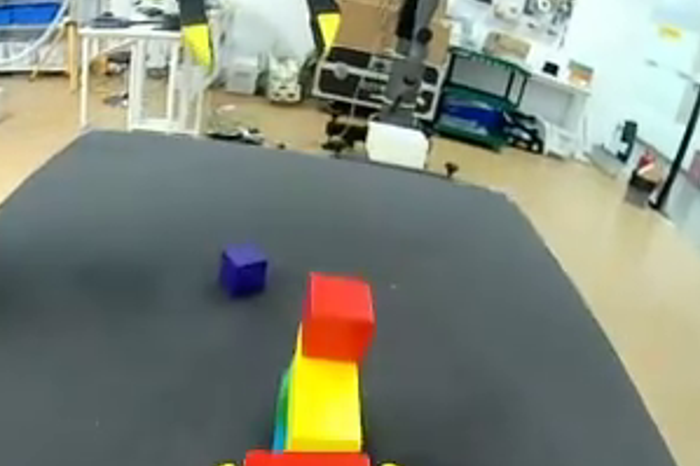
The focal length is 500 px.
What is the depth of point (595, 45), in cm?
371.6
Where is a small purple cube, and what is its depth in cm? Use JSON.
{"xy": [246, 263], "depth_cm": 41.0}
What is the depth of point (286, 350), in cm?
37.5
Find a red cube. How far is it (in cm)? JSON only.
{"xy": [340, 303], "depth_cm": 23.6}
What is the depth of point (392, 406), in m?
0.35
